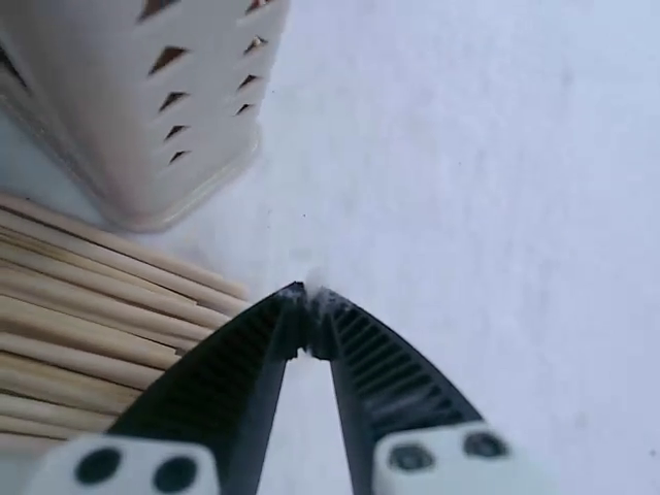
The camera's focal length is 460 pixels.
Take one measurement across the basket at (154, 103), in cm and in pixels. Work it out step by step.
Actual size ≈ 9.8 cm
Opposite edges: (13, 116), (257, 116)
Size in pixels = 257 - 13 = 244 px
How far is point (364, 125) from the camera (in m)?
0.222
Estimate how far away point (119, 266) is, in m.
0.173
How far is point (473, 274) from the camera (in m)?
0.209
